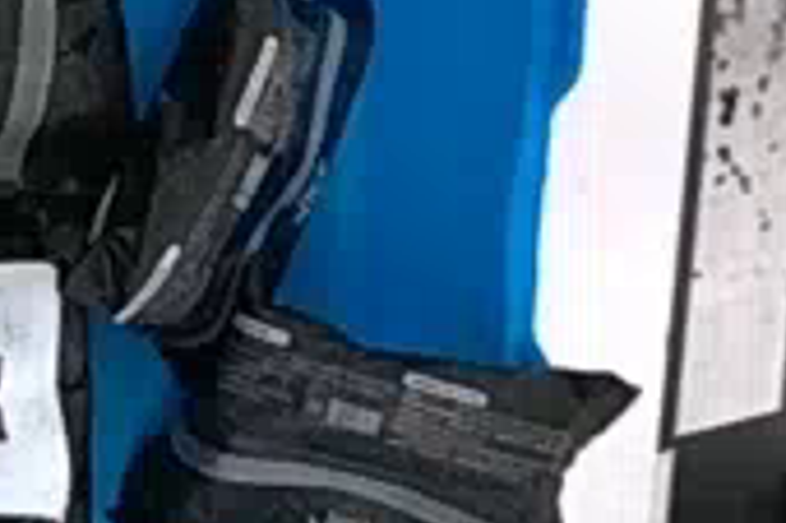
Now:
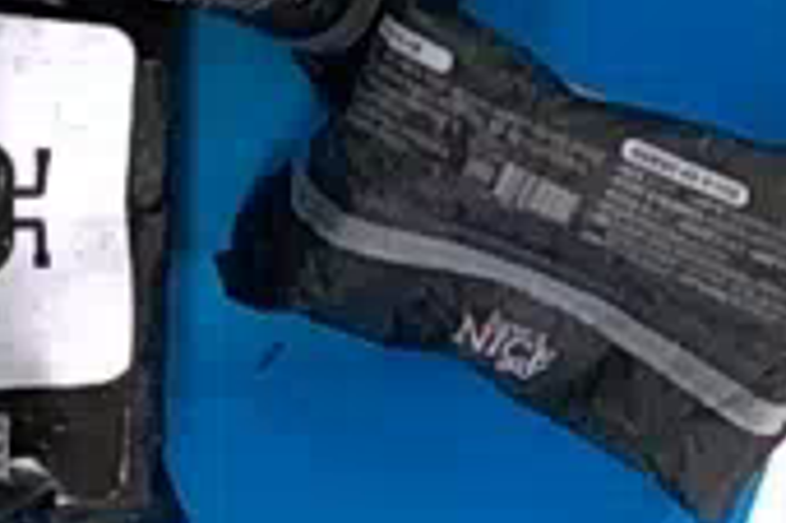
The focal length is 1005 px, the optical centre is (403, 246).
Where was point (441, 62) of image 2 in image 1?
[282, 339]
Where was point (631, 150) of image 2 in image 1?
[410, 379]
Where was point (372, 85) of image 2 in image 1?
[234, 360]
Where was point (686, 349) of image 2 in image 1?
[464, 511]
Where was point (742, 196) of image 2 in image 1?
[483, 400]
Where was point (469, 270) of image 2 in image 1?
[310, 482]
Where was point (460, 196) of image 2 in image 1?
[302, 427]
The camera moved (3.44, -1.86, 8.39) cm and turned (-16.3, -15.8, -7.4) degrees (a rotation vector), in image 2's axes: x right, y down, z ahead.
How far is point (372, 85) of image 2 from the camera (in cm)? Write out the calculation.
Same point in image 1: (234, 360)
Lens distortion: small
With the camera's turn undone = (234, 360) rotated by (16.3, 15.8, 7.4) degrees = (519, 66)
Disparity in x = 519 - 372 = 147 px
Pixels from centre = 519 - 403 = 116 px
Depth = (focal length * move right - pixels from centre * move ahead) / disparity = (1005 * 3.44 - 116 * 8.39) / 147 = (3457.2 - 973.24) / 147 = 2483.96 / 147 = 16.9 cm
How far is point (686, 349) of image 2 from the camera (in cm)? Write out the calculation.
Same point in image 1: (464, 511)
Lens distortion: small
With the camera's turn undone = (464, 511) rotated by (16.3, 15.8, 7.4) degrees = (731, 248)
Disparity in y = 248 - 349 = -101 px
Pixels from centre = 248 - 246 = 2 px
Depth = (focal length * move down - pixels from centre * move ahead) / disparity = (1005 * (-1.86) - 2 * 8.39) / (-101) = (-1869.3 - 16.78) / (-101) = -1886.08 / (-101) = 18.7 cm
